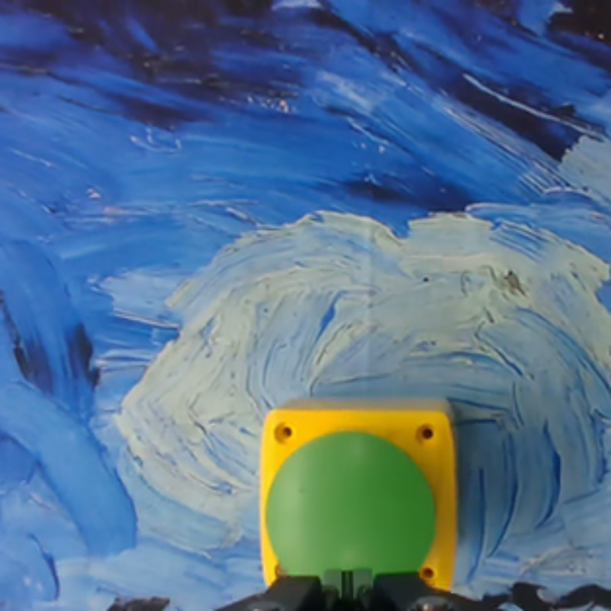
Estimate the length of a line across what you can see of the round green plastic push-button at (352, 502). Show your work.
True span: about 5.7 cm
Edge pixels: (265, 505), (431, 500)
Span in pixels = sqrt((431 - 265)^2 + (505 - 500)^2) = 166 px
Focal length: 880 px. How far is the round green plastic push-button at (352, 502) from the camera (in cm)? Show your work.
Distance = focal length * true span / span in pixels = 880 * 5.7 / 166 = 30.2 cm
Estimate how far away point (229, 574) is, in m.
0.390
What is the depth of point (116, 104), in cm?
39.6
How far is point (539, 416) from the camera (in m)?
0.375
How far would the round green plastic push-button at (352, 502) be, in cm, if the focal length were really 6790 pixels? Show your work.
Distance = focal length * true span / span in pixels = 6790 * 5.7 / 166 = 233.2 cm
